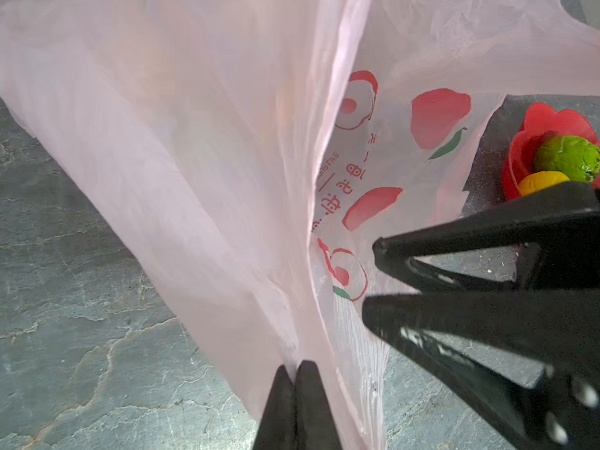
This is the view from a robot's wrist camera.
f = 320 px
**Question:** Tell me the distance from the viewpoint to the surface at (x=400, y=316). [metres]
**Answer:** 0.12 metres.

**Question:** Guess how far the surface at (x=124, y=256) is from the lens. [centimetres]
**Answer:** 26 centimetres.

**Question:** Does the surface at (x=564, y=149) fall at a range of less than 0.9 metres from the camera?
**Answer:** Yes.

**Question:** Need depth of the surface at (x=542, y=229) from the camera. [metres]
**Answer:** 0.12 metres.

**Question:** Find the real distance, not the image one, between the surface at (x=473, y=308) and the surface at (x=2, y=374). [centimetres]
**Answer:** 28 centimetres.

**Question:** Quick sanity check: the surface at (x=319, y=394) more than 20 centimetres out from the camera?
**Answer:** No.

